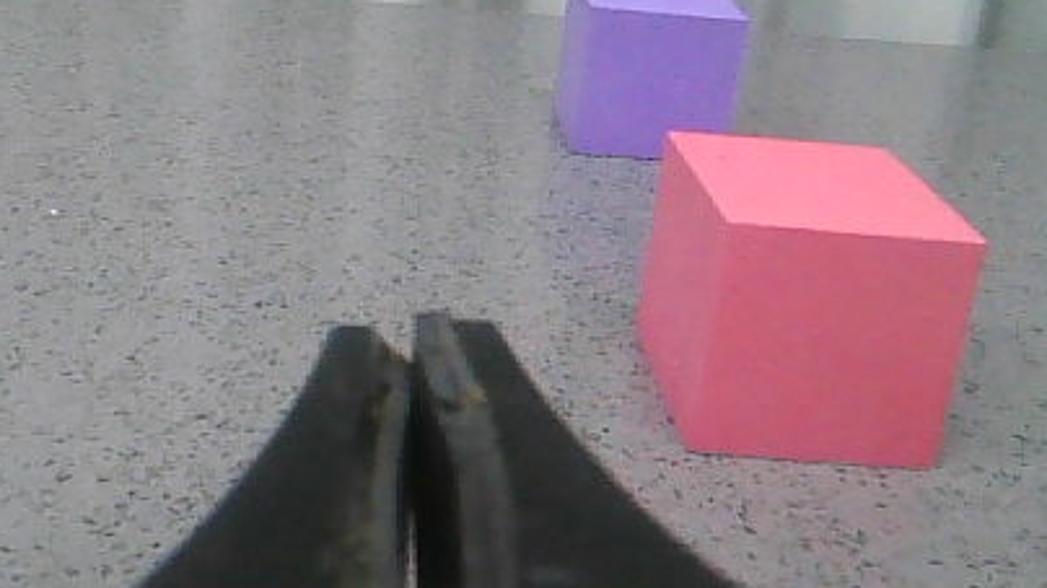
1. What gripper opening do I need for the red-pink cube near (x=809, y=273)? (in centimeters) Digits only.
8.1
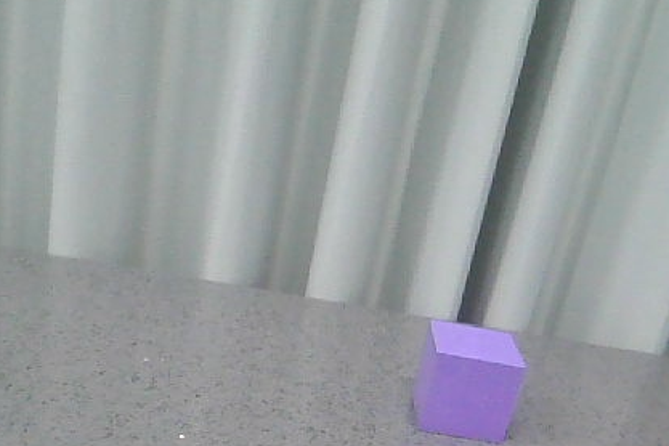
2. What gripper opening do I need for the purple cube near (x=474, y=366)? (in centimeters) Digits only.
6.8
